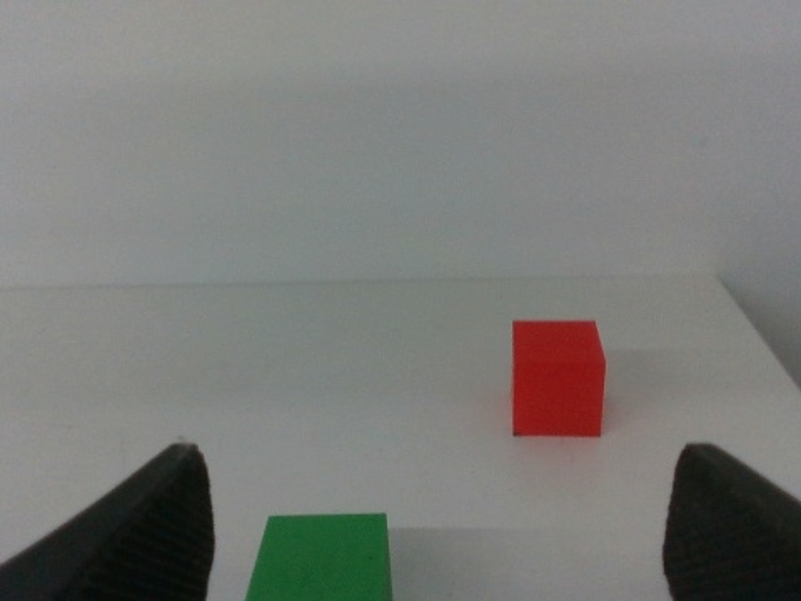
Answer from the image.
Q: My hand camera: how far up or down to the small matte green cube at [322, 551] from my aim? Reply in plain English.
A: 12.3 cm down.
Q: From the tips of the fingers, how far is it to the small matte red cube at [559, 359]? Reply in plain English.
A: Around 31.0 cm, I'd say.
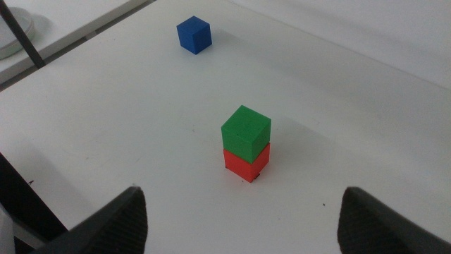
Q: From the tips of the fingers, how far is it to the small matte green cube at [246, 128]? Reply in plain English.
A: Around 31.2 cm, I'd say.
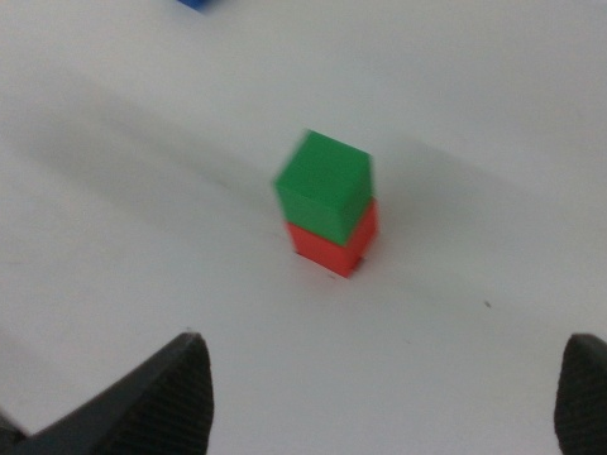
Q: From the tips of the fingers, how far is it to the small matte green cube at [323, 183]? Reply in plain English.
A: Around 27.2 cm, I'd say.
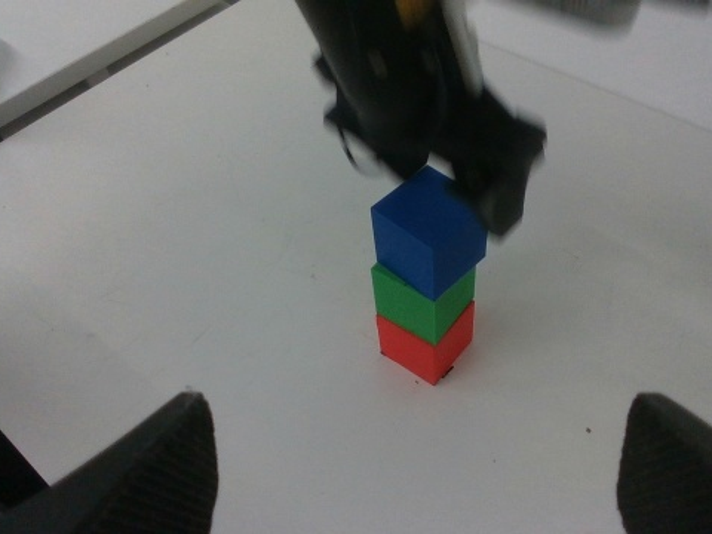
Q: From the tips of the fingers, how far is it to the blue cube at [429, 229]? Reply in plain English.
A: Around 26.4 cm, I'd say.
